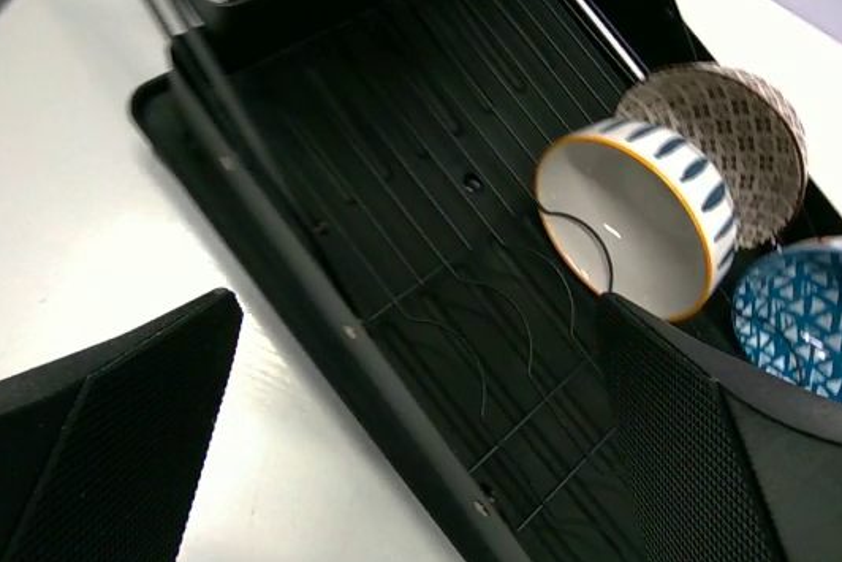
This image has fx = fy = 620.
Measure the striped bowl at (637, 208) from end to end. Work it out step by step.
True size ≈ 10.2 cm
Opposite edges: (564, 138), (715, 289)
Size in the image = sqrt((715 - 564)^2 + (289 - 138)^2) = 214 px
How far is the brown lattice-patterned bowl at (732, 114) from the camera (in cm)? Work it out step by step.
True size ≈ 10.3 cm
Opposite edges: (667, 70), (797, 210)
Size in the image = sqrt((797 - 667)^2 + (210 - 70)^2) = 191 px
Depth = focal length * true size / size in the image = 620 * 10.3 / 191 = 33.4 cm
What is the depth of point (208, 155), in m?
0.315
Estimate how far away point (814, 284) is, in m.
0.389
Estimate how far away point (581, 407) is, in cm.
36.9
